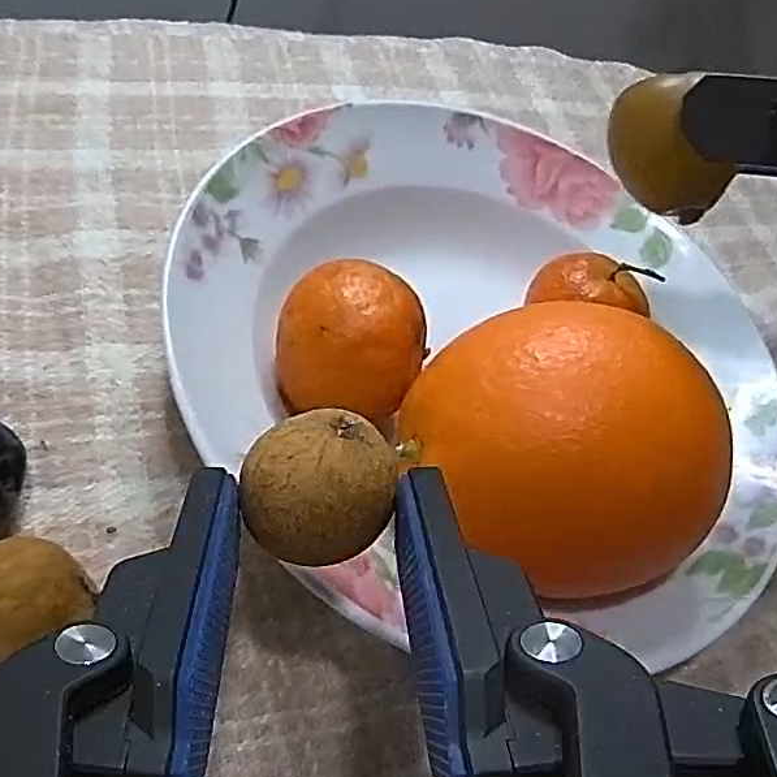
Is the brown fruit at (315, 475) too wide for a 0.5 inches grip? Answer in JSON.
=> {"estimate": true}
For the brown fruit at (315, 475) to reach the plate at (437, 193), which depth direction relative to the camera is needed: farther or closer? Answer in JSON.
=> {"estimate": "farther"}
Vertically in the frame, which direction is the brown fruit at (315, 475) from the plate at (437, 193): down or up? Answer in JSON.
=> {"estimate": "down"}
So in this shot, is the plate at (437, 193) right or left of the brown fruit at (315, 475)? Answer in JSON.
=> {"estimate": "right"}
